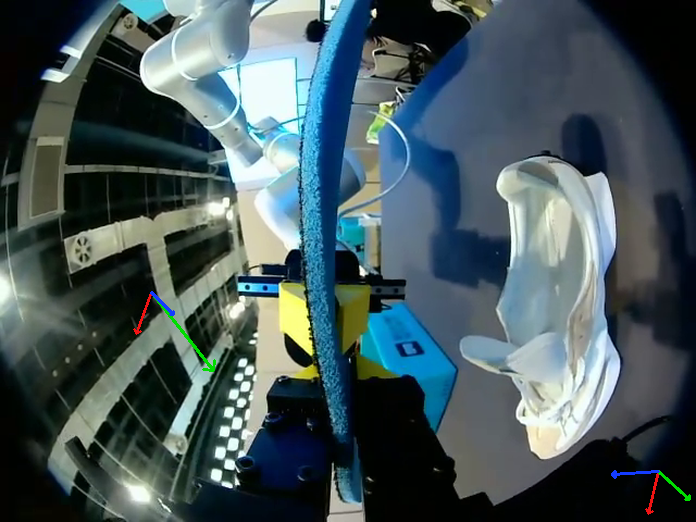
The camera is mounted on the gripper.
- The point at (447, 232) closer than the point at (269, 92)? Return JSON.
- {"value": true}
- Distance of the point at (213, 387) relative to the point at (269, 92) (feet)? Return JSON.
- {"value_ft": 21.3}
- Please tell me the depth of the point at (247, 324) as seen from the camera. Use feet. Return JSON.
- {"value_ft": 21.3}
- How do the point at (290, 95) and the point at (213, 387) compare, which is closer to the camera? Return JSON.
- {"value": "point at (290, 95)"}
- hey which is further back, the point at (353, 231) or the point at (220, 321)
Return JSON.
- {"value": "point at (220, 321)"}
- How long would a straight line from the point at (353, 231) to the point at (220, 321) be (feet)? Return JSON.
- {"value_ft": 19.6}
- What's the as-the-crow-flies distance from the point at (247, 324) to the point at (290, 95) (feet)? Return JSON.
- {"value_ft": 21.4}
